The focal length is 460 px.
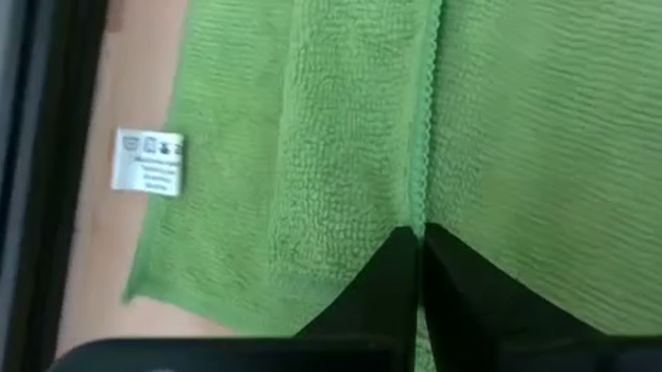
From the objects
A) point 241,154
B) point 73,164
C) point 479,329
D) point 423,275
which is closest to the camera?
point 479,329

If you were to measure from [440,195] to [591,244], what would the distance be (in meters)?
0.037

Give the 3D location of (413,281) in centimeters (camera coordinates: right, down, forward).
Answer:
(1.4, 1.6, 7.7)

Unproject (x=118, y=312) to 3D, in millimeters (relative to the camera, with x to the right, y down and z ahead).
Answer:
(-75, 45, 173)

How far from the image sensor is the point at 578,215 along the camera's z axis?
10.4 centimetres

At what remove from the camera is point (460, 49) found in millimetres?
112

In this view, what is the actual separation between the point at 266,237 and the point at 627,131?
3.92 inches

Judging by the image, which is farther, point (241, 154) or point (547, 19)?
point (241, 154)

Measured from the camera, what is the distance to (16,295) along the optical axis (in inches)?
7.06

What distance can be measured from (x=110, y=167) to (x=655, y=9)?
0.173 m

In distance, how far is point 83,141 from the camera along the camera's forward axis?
17.4 centimetres

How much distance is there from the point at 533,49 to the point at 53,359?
0.202 metres

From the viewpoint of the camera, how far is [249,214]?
14.4cm

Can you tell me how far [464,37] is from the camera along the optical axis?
4.41 inches

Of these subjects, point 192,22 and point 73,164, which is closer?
point 192,22

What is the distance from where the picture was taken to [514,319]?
0.200 feet

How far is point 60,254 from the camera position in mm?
182

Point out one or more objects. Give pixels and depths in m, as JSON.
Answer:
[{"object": "small white care label", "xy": [148, 163], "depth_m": 0.163}, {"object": "towel", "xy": [513, 90], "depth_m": 0.109}]
